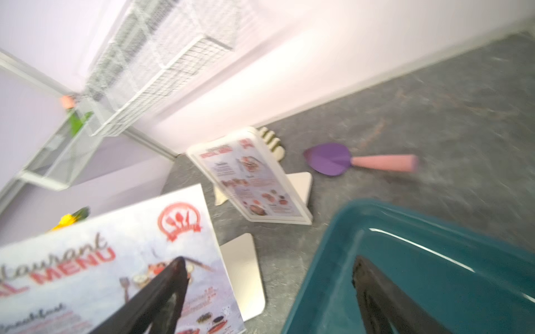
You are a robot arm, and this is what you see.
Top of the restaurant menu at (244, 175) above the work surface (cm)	19.2
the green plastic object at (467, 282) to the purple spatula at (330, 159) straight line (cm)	24.6
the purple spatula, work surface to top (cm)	3.4
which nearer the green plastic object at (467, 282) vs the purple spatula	green plastic object
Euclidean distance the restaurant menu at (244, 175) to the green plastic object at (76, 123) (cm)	72.2
